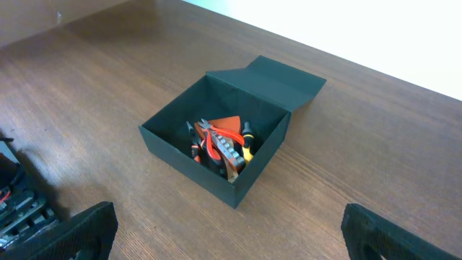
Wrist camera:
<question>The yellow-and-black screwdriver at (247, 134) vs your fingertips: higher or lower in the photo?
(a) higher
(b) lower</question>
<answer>(a) higher</answer>
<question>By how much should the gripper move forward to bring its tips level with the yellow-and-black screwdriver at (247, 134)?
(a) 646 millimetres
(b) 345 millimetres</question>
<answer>(b) 345 millimetres</answer>
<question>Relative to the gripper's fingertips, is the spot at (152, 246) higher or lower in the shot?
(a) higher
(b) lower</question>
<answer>(b) lower</answer>
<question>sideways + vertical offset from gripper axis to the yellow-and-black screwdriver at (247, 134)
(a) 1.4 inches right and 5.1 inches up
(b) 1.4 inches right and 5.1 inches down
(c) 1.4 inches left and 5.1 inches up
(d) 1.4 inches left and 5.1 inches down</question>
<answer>(b) 1.4 inches right and 5.1 inches down</answer>
